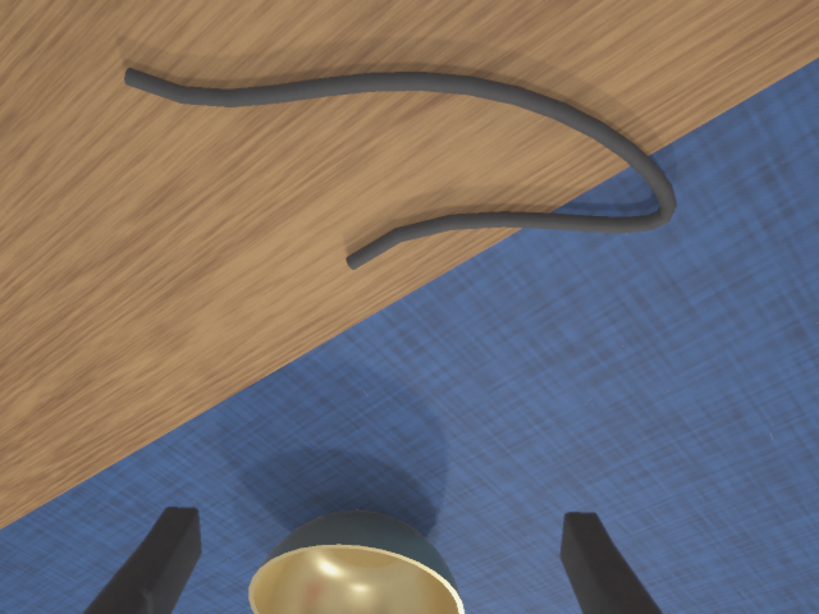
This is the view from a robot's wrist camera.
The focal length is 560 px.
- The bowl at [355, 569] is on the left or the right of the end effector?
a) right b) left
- b
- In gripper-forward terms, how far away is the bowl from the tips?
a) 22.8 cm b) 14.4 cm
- a
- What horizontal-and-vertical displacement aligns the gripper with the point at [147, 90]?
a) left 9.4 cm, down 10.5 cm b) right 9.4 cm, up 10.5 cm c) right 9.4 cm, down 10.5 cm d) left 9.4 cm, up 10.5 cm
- d
